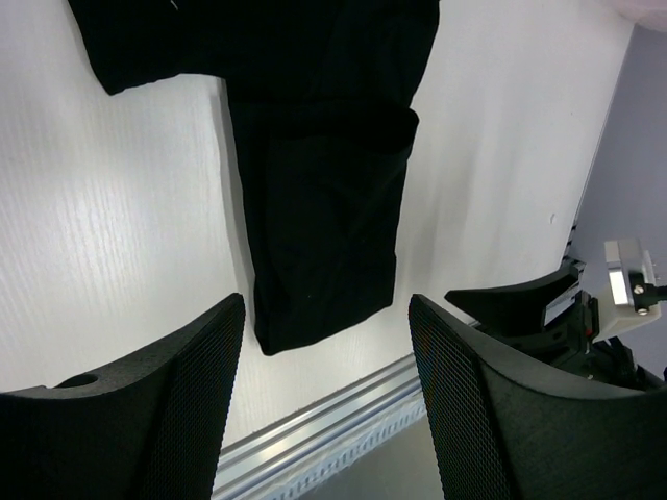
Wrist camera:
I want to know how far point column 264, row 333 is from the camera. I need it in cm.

I'd say 33.3 cm.

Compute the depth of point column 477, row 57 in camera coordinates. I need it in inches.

Roughly 15.2 in from the viewpoint.

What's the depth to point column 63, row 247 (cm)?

I'd estimate 23.5 cm.

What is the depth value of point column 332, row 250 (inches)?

That's 13.4 in.

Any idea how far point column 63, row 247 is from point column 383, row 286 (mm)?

About 271 mm apart.

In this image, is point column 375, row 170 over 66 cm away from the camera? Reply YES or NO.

NO

